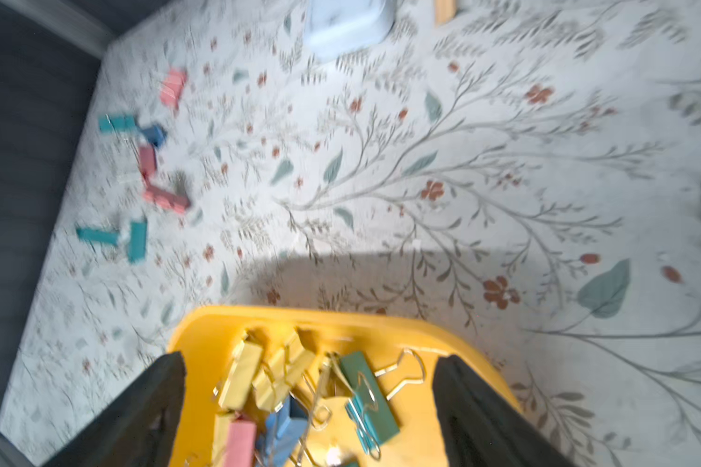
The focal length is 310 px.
[request] Which direction, left or right in the image, do you nudge the teal binder clip at (137, 227) to move it nearer the yellow clip at (277, 377)?
[reply] right
[request] If a robot that mixes up left and right were told to grab the one on the right in this view, which of the teal binder clip at (137, 227) or the yellow clip at (277, 377) would it grab?
[reply] the teal binder clip
[request] If rows were numbered upward starting from the bottom edge, which of the teal binder clip at (137, 227) or the yellow clip at (277, 377) would be in a lower-numbered row?
[reply] the yellow clip
